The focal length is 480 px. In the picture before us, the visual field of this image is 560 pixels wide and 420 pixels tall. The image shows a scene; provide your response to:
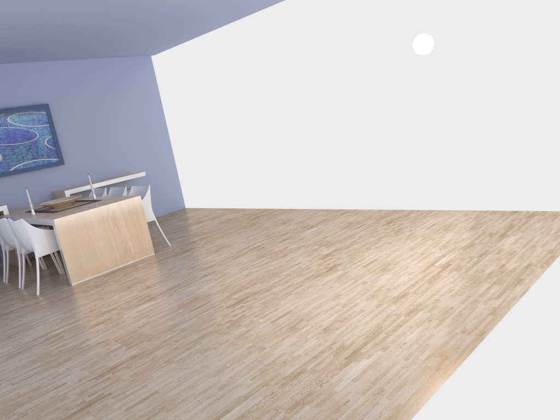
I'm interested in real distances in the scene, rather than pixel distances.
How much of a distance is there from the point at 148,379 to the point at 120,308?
56.0 inches

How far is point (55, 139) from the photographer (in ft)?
23.4

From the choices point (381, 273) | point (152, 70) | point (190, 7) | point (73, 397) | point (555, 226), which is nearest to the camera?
point (73, 397)

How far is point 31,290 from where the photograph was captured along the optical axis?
5172 mm

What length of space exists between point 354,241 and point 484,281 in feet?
5.35

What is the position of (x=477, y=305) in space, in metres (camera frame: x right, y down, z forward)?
(1.19, 0.58, 2.93)

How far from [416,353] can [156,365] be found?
1.53 metres

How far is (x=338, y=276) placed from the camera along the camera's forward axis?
12.6 ft

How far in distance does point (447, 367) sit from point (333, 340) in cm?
69

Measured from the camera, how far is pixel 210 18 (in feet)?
20.7

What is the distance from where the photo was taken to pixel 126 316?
3868 millimetres

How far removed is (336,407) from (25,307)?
3.61 meters

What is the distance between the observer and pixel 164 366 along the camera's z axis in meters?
2.91

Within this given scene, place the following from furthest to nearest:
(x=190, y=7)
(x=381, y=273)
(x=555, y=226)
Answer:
(x=190, y=7)
(x=555, y=226)
(x=381, y=273)

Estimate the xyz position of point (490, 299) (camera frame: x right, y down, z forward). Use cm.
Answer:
(129, 55, 298)

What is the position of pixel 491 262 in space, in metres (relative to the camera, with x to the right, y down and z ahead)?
(1.55, 0.39, 3.55)

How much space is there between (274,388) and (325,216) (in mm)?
3732

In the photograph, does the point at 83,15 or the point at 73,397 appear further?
the point at 83,15

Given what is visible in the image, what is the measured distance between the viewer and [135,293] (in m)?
4.41

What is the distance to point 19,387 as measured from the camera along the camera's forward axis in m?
2.99

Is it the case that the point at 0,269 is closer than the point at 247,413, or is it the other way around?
the point at 247,413

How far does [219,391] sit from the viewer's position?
2.52 metres

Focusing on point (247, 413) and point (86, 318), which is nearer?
point (247, 413)
